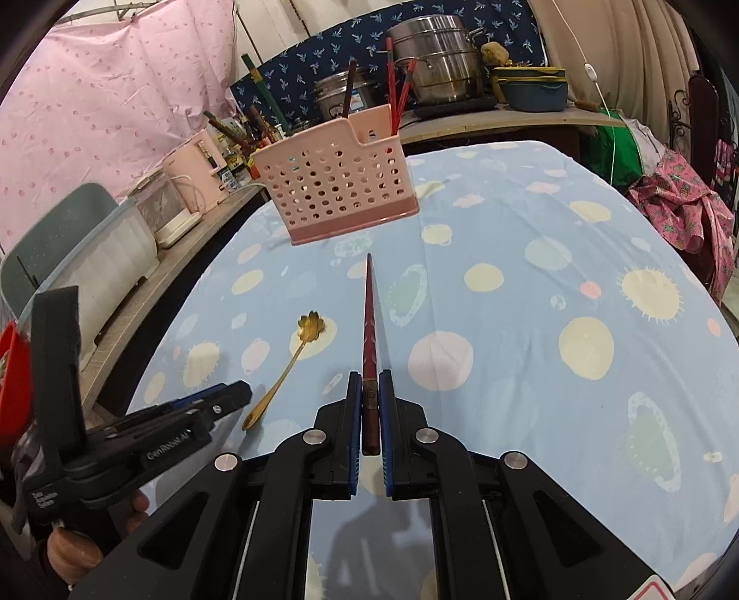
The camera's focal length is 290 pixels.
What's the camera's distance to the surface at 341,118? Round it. The camera sees the surface at 341,118 at a depth of 27 cm.
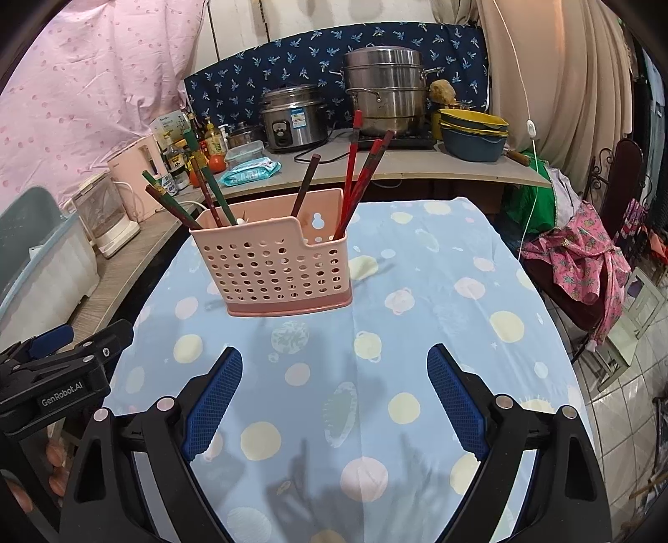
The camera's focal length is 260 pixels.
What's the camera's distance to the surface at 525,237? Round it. The camera sees the surface at 525,237 at a depth of 76 cm.
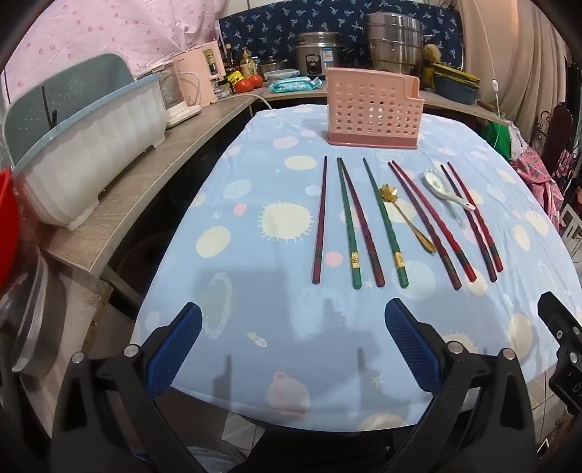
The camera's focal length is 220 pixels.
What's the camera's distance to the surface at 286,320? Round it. The camera sees the surface at 286,320 at a depth of 19 cm.
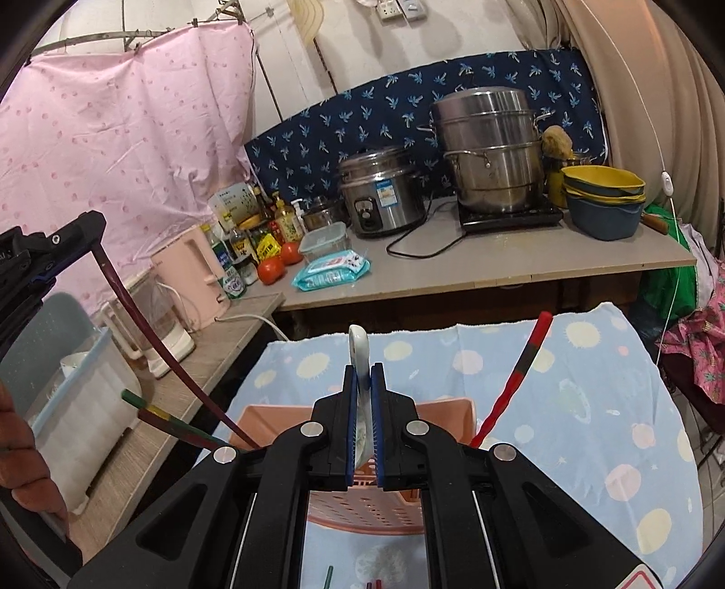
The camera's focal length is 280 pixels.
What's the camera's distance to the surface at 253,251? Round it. The camera sees the surface at 253,251 at a depth of 96 cm.
